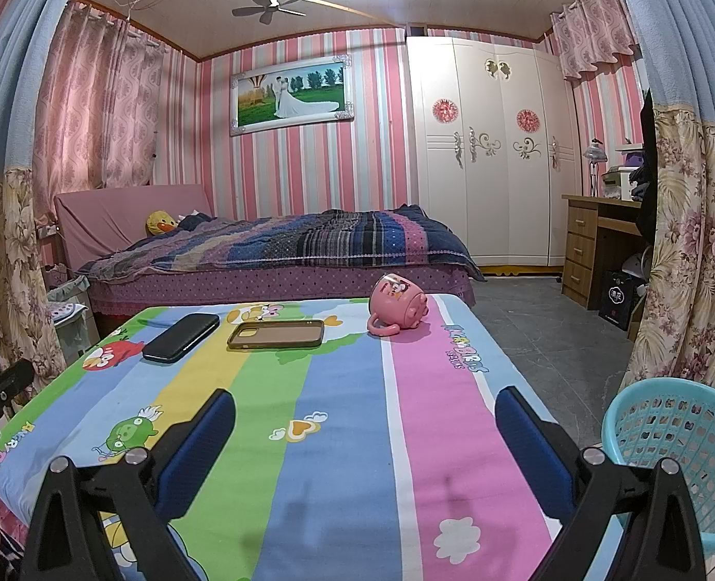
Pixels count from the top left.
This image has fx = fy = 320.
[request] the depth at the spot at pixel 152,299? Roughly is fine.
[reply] It's roughly 4 feet from the lens.
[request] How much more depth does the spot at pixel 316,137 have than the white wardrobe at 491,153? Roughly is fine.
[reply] by 2 feet
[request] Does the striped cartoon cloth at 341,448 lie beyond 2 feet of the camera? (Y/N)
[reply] N
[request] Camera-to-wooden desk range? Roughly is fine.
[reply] Estimated at 5 feet.
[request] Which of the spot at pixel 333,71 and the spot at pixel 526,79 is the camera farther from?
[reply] The spot at pixel 333,71 is farther.
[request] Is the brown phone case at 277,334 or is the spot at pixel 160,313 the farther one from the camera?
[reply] The spot at pixel 160,313 is farther.
